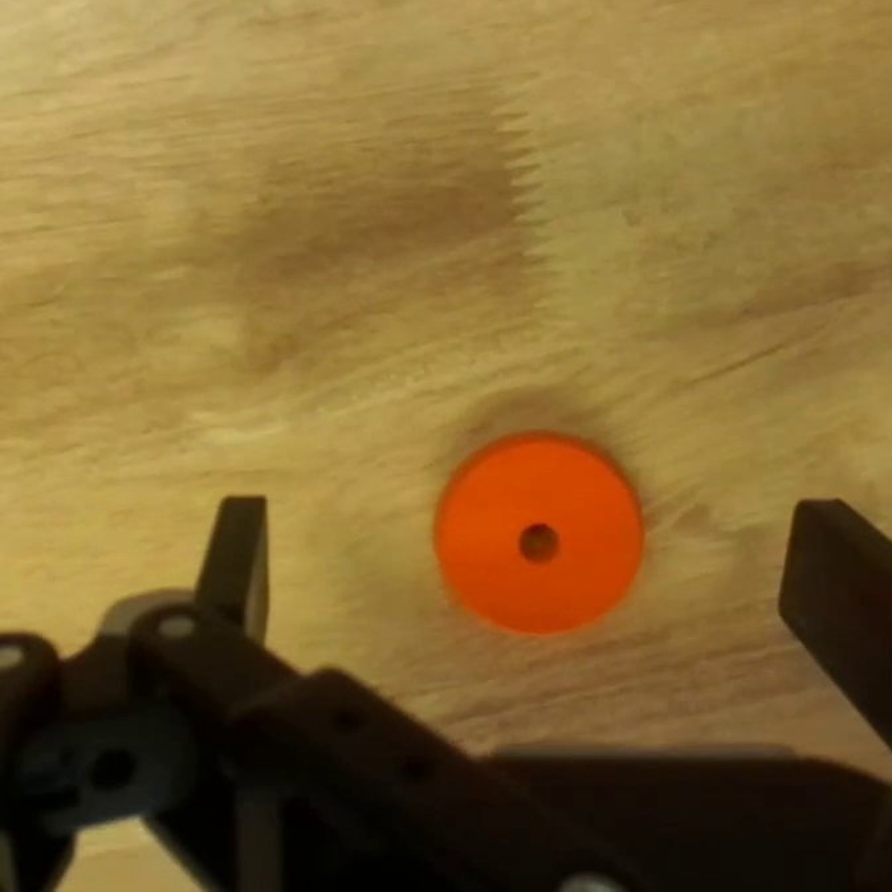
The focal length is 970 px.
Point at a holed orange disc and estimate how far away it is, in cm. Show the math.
Location: (538, 495)
Edge pixels: (434, 534), (644, 534)
Apparent span = 644 − 434 = 210 px
Physical span ≈ 3.7 cm
Depth = focal length × physical span / apparent span = 970 × 3.7 / 210 = 17.1 cm
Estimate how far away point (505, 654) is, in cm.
18.7
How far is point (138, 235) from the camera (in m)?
0.182
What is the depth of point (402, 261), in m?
0.178
